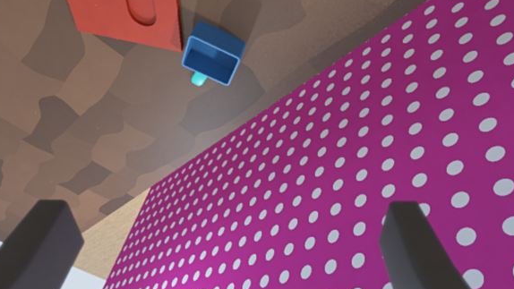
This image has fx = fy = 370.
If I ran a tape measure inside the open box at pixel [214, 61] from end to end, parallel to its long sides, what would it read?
6.3 centimetres

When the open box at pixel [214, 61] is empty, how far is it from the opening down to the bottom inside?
3.2 centimetres

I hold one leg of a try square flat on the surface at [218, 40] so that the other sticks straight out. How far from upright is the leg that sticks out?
90°

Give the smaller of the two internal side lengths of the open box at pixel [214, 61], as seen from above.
4.8 centimetres

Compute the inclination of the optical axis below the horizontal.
39°

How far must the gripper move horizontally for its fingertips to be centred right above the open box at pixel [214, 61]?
23.5 centimetres

